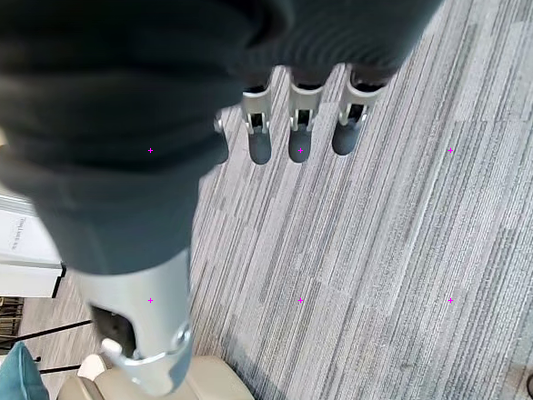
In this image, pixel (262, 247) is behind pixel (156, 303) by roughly 879 mm.
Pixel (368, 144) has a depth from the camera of 787 mm.
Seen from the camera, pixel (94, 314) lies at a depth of 74 mm.
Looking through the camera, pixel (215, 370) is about 830 mm away.
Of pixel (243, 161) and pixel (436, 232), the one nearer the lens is pixel (436, 232).
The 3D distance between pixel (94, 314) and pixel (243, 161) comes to 1082 mm.
